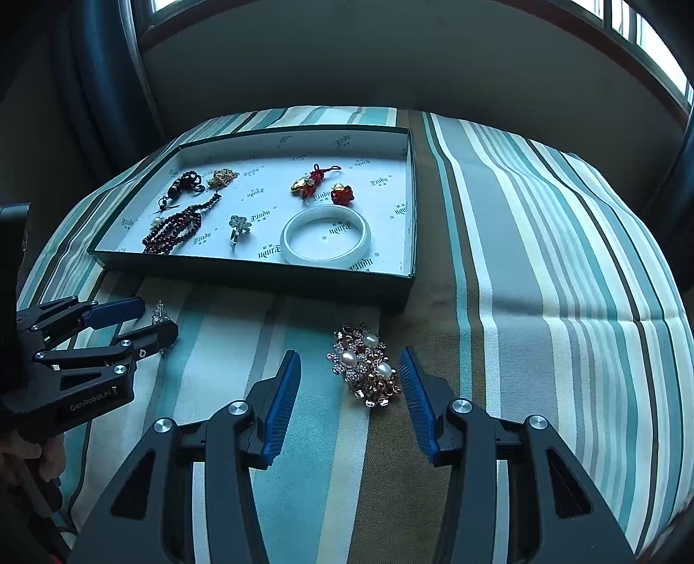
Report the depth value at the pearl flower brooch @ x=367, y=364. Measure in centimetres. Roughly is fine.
14 centimetres
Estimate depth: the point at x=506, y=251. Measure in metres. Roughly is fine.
0.19 metres
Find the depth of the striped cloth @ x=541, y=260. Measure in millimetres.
187 millimetres
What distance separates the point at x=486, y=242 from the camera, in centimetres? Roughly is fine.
20 centimetres
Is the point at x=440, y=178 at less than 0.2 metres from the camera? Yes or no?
no
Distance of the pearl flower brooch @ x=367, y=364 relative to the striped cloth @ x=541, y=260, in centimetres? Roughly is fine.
18 centimetres
